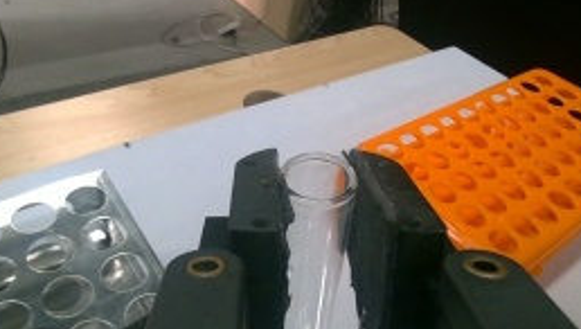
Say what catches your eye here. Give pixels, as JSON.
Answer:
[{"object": "clear glass test tube", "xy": [309, 278]}]

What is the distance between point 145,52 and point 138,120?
4.850ft

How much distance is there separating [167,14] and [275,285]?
6.991 ft

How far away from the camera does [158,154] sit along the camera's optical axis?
362 millimetres

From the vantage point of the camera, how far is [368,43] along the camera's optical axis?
59.5 centimetres

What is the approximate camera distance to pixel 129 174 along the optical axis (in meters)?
0.34

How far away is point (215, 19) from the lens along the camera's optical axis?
207.6cm

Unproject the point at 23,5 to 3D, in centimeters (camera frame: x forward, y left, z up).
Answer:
(192.9, 107.5, 64.0)

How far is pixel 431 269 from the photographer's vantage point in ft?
0.27

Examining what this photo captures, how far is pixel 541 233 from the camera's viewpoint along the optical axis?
0.961 ft

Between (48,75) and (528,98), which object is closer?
(528,98)

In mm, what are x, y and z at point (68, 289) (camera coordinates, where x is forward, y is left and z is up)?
(185, 87, -49)

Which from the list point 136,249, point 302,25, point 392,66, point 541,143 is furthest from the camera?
point 302,25

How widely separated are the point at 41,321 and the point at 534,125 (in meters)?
0.36

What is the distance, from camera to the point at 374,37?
2.009 ft

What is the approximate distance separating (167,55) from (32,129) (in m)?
1.48

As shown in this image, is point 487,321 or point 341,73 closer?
point 487,321

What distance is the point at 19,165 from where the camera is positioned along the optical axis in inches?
14.07
